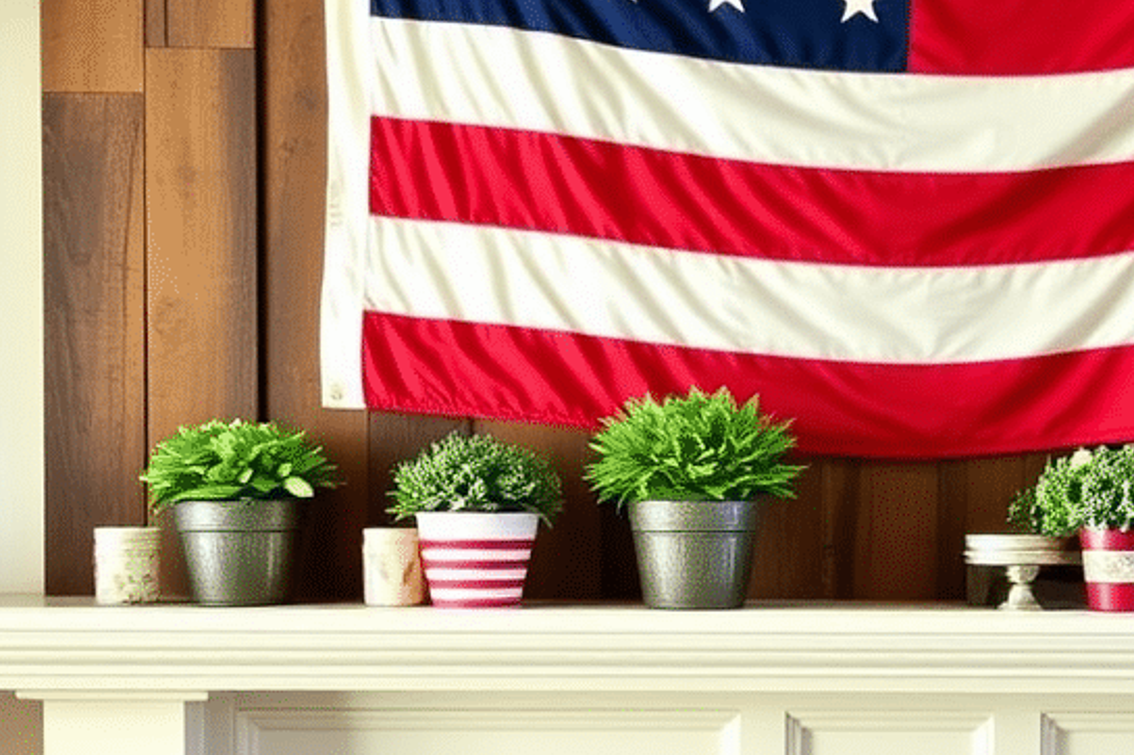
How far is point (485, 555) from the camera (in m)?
2.441
